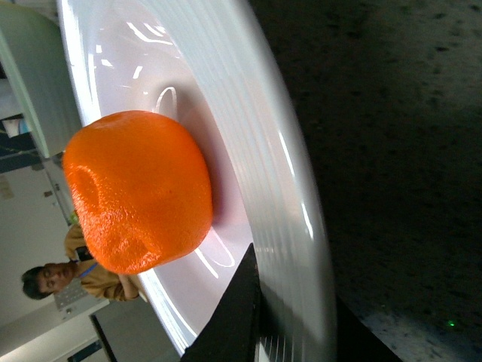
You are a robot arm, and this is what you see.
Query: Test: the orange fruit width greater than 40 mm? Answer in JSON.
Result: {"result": true}
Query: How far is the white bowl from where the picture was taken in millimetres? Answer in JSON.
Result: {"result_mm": 67}
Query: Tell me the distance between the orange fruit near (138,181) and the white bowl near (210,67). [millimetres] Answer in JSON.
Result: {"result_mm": 61}
